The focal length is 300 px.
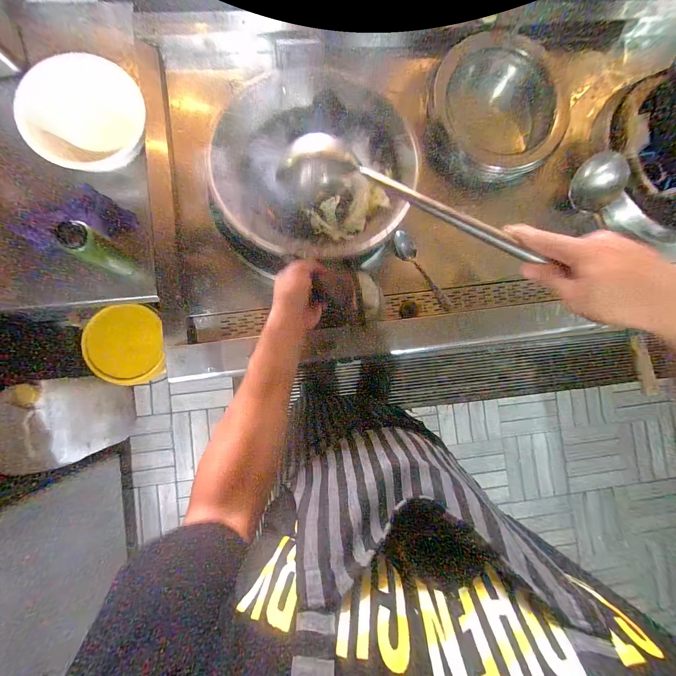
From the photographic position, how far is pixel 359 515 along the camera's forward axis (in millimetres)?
252

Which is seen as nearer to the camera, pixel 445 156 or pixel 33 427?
pixel 445 156

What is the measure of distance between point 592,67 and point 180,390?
1.714 m

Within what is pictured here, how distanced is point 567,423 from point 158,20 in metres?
2.078

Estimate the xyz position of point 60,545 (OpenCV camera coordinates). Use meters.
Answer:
(-0.908, 0.677, 0.974)

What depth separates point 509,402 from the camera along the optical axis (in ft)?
4.565

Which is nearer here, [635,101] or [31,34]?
[31,34]

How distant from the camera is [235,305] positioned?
0.628 metres

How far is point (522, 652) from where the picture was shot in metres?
0.169

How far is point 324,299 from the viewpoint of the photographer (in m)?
0.455

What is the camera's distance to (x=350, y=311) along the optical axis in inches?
19.10

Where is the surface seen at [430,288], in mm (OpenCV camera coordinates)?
(199, -105, 640)

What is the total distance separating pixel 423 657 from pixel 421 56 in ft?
2.991

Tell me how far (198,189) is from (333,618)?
0.739 meters

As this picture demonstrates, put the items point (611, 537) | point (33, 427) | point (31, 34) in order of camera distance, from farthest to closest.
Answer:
1. point (611, 537)
2. point (33, 427)
3. point (31, 34)

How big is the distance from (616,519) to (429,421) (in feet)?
3.101

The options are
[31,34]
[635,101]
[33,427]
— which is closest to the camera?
[31,34]

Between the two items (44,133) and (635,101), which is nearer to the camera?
(44,133)

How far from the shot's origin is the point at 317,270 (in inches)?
17.72

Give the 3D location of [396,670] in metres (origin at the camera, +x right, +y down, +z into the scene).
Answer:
(0.031, 0.176, 0.158)

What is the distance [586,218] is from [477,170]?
26.9 centimetres

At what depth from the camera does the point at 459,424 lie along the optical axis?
1400 mm

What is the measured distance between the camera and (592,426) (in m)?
1.434
